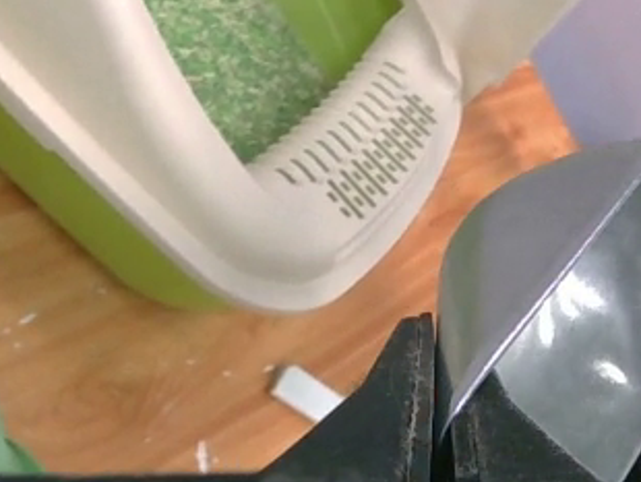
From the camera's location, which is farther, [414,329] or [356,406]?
[414,329]

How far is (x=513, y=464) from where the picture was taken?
8.3 cm

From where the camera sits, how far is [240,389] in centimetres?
42.9

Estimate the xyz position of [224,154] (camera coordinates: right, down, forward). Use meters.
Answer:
(-0.038, -0.035, 0.337)

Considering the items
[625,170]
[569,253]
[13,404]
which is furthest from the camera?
[13,404]

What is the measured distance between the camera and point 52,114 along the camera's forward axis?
12.81 inches

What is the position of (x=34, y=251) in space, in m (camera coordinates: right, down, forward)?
(-0.129, 0.005, 0.392)

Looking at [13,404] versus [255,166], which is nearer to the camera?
[13,404]

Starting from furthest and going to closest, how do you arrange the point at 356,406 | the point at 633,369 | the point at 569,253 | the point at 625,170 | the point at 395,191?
the point at 395,191 → the point at 633,369 → the point at 625,170 → the point at 569,253 → the point at 356,406

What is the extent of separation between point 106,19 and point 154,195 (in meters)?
0.070

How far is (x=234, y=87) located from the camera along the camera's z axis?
50.2 cm

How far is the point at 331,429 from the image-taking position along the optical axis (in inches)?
3.74

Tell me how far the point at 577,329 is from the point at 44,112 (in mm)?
225

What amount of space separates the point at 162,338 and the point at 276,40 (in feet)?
0.748

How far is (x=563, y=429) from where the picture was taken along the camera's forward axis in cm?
17.7

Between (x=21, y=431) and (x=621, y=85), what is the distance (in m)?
0.675

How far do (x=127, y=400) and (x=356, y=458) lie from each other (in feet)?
1.053

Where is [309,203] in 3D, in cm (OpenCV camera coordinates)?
(-0.4, -1.7, 38.1)

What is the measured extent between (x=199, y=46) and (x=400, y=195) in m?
0.161

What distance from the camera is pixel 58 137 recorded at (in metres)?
0.324

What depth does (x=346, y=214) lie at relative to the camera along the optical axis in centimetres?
39.6

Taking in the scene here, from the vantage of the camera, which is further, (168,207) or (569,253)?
(168,207)

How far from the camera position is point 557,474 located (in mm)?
79
